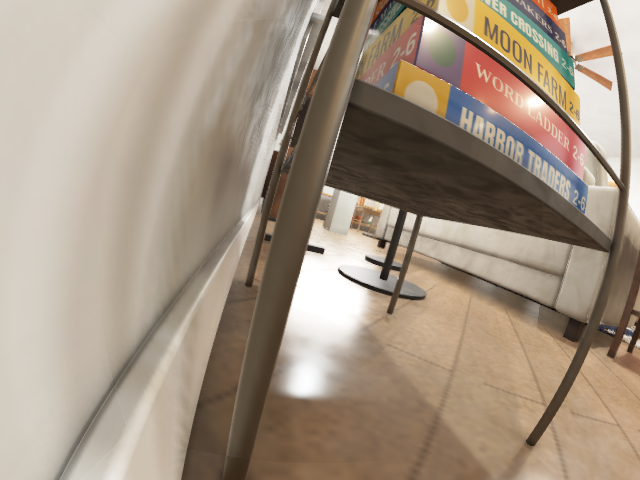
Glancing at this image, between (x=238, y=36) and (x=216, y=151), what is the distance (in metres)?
0.069

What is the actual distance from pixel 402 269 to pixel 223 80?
602 millimetres

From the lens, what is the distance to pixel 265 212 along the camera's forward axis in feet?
1.838

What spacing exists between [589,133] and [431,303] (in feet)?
17.440

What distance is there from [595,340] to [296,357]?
1.469m

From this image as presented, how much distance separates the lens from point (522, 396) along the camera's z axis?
1.103 ft

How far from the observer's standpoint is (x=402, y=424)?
25.3 centimetres

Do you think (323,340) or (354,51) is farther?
(323,340)

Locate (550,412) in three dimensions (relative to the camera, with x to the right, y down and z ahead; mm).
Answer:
(268, 201, 209)

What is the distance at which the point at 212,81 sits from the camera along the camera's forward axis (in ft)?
0.319

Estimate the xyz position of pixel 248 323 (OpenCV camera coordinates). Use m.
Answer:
(-0.109, 0.127, 0.412)

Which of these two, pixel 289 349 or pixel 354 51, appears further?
pixel 289 349

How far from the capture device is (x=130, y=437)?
47 mm

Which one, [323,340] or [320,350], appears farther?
[323,340]

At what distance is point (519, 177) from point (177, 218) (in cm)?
19.6

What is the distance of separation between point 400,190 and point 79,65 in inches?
13.53

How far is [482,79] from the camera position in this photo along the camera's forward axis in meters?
0.177

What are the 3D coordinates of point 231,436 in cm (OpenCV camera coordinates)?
(-5.0, 11.1, 12.8)

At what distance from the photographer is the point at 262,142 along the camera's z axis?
2.009ft

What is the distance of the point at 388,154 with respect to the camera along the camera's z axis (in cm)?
19.0

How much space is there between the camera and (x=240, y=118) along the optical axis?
20.1 cm

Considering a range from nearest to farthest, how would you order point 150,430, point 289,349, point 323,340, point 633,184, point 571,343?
point 150,430 → point 289,349 → point 323,340 → point 571,343 → point 633,184

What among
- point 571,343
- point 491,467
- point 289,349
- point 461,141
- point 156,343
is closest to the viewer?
point 156,343
